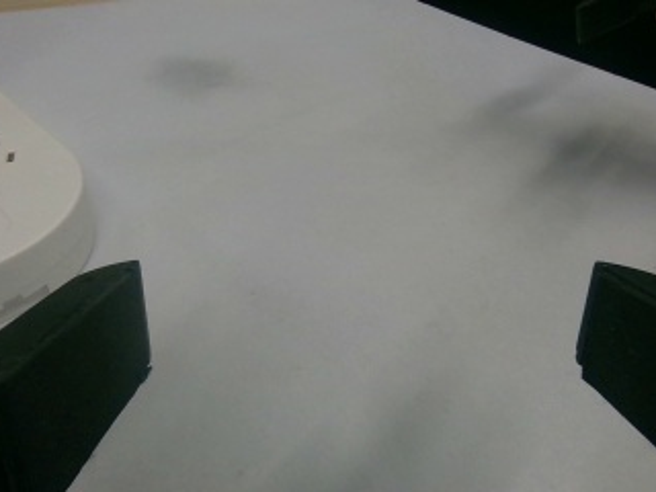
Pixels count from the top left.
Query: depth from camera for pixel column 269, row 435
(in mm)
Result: Looks like 148 millimetres.
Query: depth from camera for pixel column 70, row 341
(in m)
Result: Somewhere near 0.067 metres.
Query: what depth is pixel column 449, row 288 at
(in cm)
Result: It's 21.3 centimetres away.
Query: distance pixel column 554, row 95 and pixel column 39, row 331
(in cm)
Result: About 45.6 centimetres, straight-line.
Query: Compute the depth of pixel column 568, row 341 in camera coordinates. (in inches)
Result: 7.9 inches, roughly.
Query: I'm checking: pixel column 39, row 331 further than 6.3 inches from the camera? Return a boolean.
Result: false
